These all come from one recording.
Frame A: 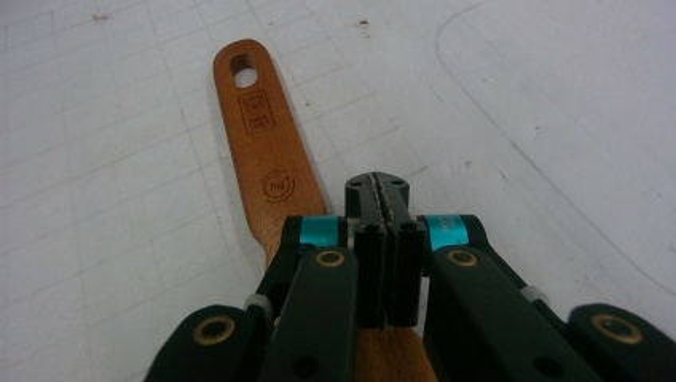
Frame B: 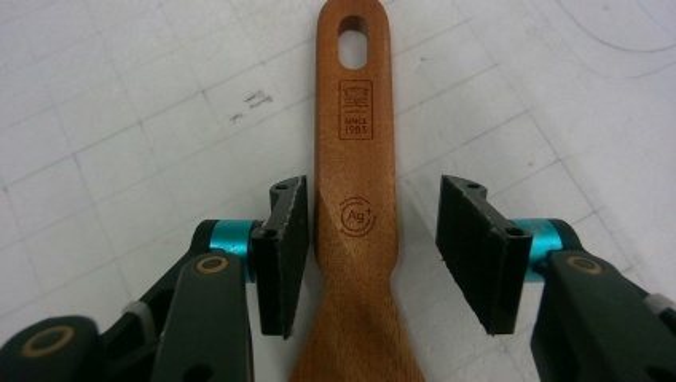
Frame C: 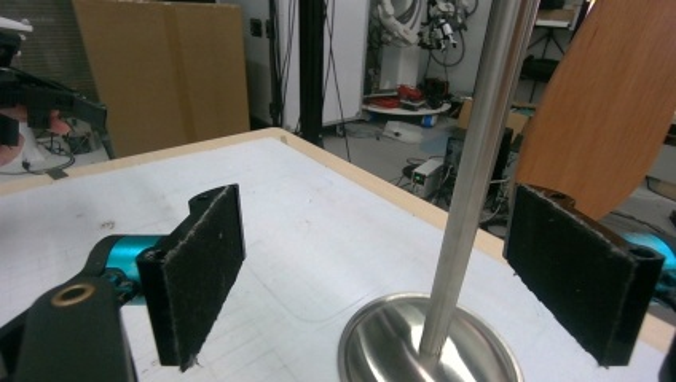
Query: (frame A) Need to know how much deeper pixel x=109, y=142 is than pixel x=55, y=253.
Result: 0.8 inches.
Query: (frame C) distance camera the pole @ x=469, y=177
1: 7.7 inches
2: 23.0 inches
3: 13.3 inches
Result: 1: 7.7 inches
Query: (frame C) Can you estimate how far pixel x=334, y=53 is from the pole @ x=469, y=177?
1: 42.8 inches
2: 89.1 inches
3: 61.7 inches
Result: 2: 89.1 inches
